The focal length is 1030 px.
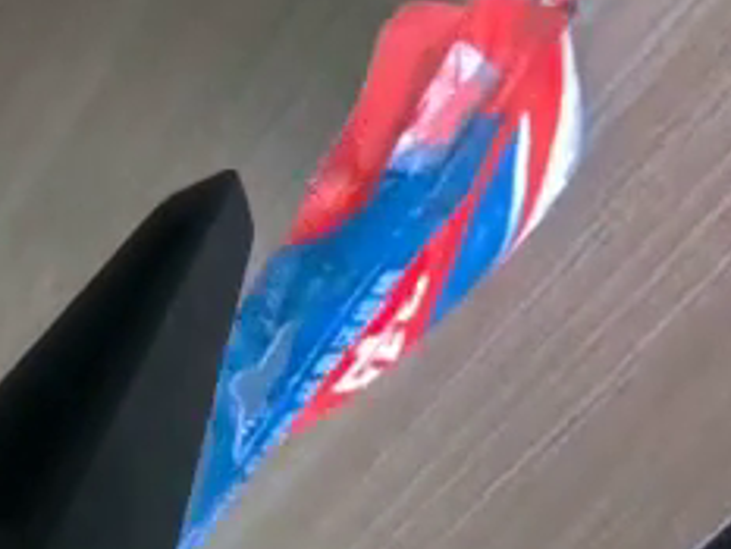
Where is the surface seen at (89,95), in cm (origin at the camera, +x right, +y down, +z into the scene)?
(-8.9, -6.0, 36.4)

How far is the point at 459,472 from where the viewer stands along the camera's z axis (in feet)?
1.19

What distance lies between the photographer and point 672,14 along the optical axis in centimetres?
29.0

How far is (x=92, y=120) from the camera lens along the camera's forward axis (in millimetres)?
367

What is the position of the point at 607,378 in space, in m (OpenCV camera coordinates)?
(0.080, 0.034, 0.332)

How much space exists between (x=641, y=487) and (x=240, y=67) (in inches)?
7.59

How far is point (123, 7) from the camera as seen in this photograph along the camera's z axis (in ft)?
1.15

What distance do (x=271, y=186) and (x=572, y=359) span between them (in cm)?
11.5

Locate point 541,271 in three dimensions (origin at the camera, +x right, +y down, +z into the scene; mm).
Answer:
(58, -1, 329)

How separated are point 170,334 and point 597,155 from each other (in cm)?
23.0

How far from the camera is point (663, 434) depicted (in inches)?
13.03

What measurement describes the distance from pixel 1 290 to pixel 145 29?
115mm

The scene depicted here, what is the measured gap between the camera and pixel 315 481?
383 mm

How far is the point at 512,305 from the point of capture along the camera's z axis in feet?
1.10

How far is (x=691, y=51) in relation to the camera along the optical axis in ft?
0.96

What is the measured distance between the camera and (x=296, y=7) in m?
0.33
